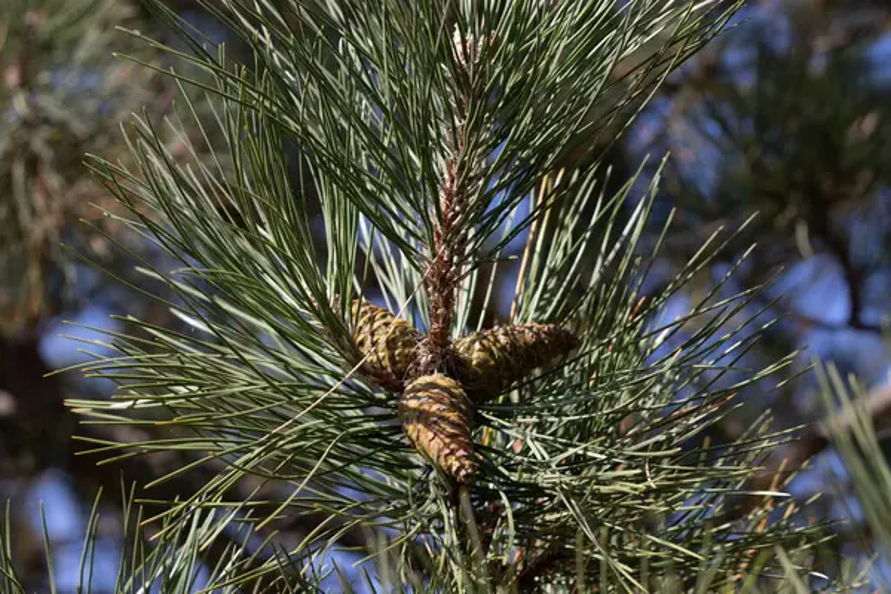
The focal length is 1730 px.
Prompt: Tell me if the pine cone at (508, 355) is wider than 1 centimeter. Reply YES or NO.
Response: YES

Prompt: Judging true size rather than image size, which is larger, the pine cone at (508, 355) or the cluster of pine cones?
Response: In real life, the cluster of pine cones.

